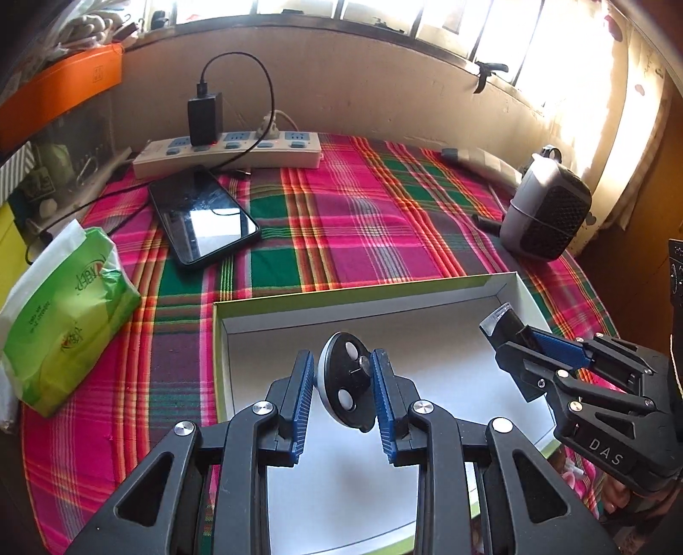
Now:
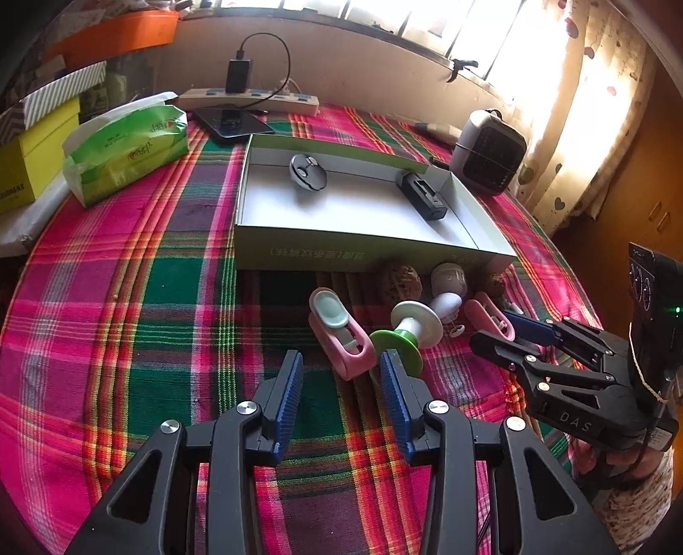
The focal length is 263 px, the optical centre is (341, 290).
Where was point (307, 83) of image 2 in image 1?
[301, 108]
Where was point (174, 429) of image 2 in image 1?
on the gripper
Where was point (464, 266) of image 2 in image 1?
hidden
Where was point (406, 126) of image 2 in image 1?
[431, 155]
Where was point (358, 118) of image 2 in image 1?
[374, 156]
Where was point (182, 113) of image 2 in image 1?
[111, 248]
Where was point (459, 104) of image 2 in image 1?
[488, 118]
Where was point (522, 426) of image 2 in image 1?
on the gripper
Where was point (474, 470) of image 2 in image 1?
on the gripper
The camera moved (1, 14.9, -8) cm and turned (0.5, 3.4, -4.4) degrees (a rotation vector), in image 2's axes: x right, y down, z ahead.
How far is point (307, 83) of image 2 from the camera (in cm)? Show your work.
Same point in image 1: (301, 108)
Lens distortion: too large to triangulate
Depth by eye ≈ 45.5 cm
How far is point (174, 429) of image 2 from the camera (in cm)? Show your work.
Same point in image 1: it moves with the camera, so can't triangulate
Depth by eye ≈ 6.1 cm
